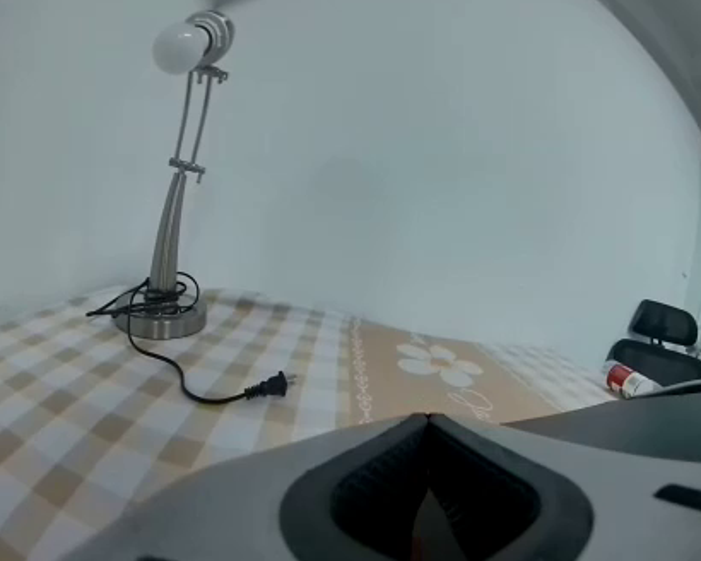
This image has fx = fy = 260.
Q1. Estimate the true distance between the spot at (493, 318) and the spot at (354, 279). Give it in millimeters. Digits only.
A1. 398

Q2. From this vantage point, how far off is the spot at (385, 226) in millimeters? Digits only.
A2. 590

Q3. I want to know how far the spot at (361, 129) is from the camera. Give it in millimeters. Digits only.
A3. 557

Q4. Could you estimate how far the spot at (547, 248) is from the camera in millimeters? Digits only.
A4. 612

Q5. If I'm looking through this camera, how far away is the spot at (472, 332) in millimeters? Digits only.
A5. 635

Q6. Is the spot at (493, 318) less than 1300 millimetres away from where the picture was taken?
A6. yep

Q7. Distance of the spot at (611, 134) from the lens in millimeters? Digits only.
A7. 562

